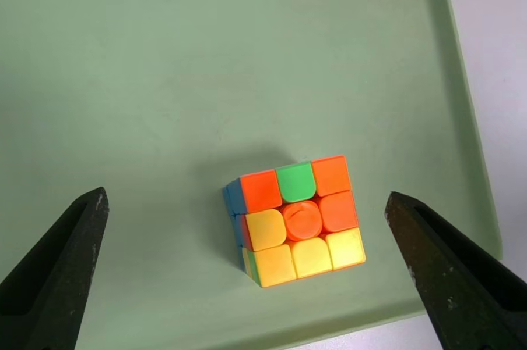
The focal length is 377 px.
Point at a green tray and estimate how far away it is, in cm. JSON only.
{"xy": [147, 105], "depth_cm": 23.2}
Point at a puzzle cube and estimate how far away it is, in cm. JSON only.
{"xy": [302, 221], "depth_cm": 18.2}
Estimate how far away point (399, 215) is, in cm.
11.5
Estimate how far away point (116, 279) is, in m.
0.228
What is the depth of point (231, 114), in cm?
23.7
